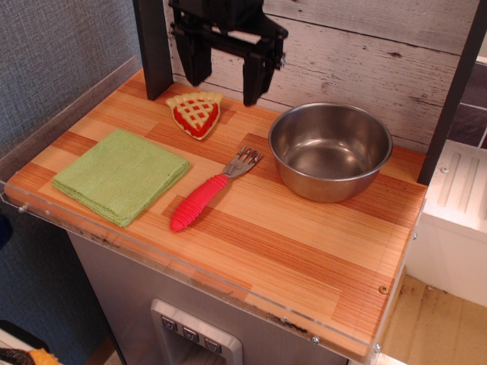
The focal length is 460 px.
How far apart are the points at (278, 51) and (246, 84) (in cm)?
3.7
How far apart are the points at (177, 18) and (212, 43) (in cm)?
3.7
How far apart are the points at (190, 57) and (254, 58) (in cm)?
6.3
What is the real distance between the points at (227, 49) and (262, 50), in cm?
3.4
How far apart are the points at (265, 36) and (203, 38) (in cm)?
6.0
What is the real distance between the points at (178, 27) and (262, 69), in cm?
7.9
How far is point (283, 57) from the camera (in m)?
0.35
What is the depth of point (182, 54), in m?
0.38
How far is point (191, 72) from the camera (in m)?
0.39
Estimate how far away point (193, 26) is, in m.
0.37
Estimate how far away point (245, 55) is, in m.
0.36
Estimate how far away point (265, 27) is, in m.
0.34
